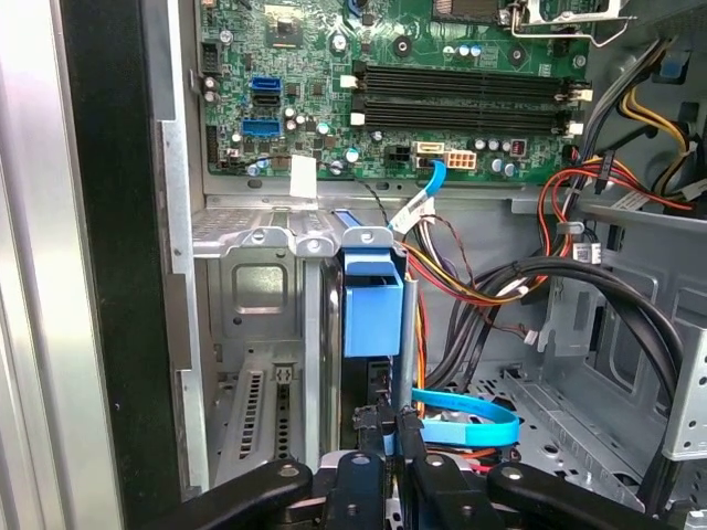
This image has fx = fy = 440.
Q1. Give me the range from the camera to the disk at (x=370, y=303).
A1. 0.159 meters

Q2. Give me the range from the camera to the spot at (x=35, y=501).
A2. 0.333 meters

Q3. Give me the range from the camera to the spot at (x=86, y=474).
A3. 0.334 meters

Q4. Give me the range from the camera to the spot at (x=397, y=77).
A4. 0.274 meters

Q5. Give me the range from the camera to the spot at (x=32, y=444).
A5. 0.323 meters

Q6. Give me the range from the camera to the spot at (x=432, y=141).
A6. 0.287 meters

